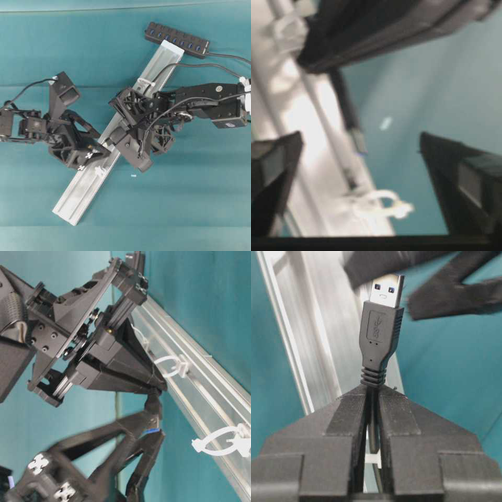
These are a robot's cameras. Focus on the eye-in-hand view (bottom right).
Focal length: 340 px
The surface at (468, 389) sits 27.6 cm from the camera.
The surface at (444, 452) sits 7.8 cm from the camera.
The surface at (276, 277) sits 17.7 cm from the camera.
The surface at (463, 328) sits 26.6 cm from the camera.
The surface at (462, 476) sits 7.1 cm from the camera.
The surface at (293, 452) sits 7.7 cm from the camera.
